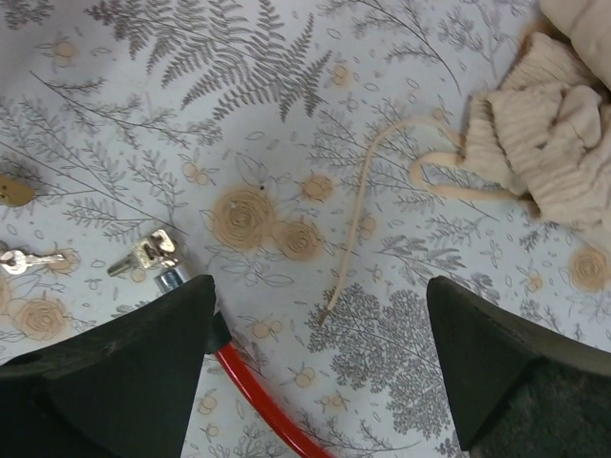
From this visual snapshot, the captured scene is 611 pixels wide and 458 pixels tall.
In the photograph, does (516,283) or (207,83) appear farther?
(516,283)

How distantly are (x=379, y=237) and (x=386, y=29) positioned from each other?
0.150m

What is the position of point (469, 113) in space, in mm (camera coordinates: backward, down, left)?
(-306, -87, -124)

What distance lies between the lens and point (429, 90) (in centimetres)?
30.1

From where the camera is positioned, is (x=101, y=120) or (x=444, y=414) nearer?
(x=101, y=120)

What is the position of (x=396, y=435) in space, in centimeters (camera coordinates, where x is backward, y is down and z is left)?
(-30.3, 15.5, -6.8)

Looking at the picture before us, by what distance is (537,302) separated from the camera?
31.8cm

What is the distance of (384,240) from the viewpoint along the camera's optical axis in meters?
0.299

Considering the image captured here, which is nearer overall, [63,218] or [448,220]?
[63,218]

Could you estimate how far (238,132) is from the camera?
0.282m

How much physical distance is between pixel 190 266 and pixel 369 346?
0.139 meters

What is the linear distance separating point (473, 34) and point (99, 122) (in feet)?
0.893

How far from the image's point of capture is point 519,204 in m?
0.313

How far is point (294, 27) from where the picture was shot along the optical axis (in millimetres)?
286

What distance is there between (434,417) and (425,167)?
18.9cm

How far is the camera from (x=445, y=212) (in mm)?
305

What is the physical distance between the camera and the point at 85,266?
0.886 feet
